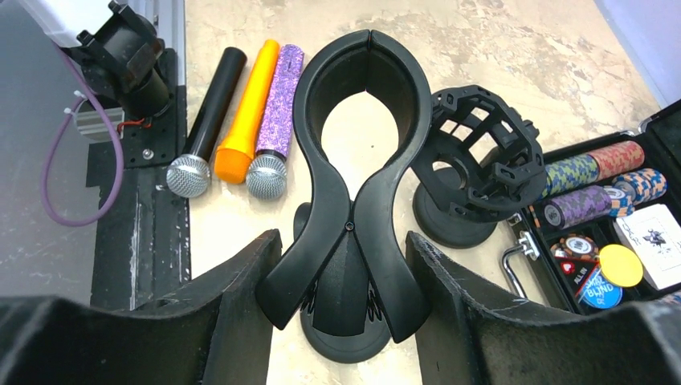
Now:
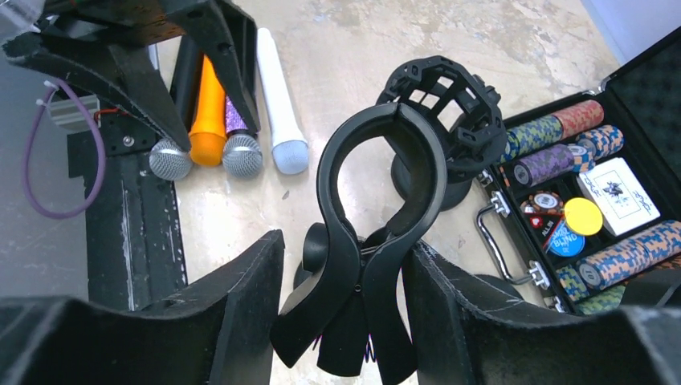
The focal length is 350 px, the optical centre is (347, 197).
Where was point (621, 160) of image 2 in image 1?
[664, 206]
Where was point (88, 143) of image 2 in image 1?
[108, 154]
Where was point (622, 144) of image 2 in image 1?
[665, 190]
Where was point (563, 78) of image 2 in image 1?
[598, 116]
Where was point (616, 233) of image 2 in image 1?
[658, 286]
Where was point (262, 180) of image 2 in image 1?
[283, 205]
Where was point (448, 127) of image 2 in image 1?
[479, 162]
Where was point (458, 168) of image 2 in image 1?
[491, 206]
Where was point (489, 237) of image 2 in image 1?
[514, 280]
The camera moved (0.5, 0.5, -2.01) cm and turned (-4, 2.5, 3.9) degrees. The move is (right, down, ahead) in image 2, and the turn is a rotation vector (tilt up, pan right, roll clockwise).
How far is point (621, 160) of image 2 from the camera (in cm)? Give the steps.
In image 1: (664, 206)
Lens distortion: small
With the camera's turn undone = (664, 206) rotated by (4, -2.5, -3.9) degrees = (637, 161)
Parallax in x = 637 - 621 = 16 px
Pixels from centre = 637 - 347 = 290 px
Depth = (focal length * move right - pixels from centre * move ahead) / parallax = (350 * 0.5 - 290 * (-2.01)) / 16 = (175 - (-582.9)) / 16 = 757.9 / 16 = 47.4 cm
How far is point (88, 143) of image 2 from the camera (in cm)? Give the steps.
In image 1: (108, 154)
Lens distortion: small
With the camera's turn undone = (108, 154) rotated by (4, -2.5, -3.9) degrees = (79, 145)
Parallax in x = 79 - 88 = -9 px, too small to triangulate
Estimated depth: about 46.9 cm
